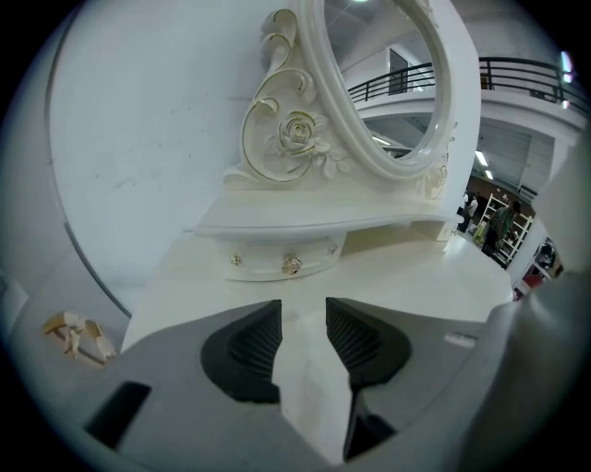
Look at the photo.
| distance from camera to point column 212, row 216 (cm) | 14.3 |
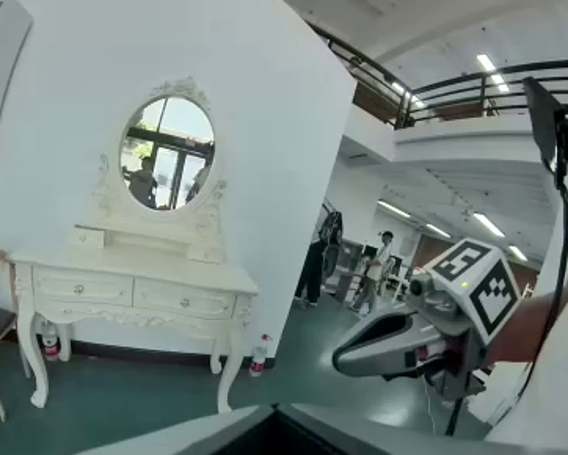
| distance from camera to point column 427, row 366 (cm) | 19.6 |
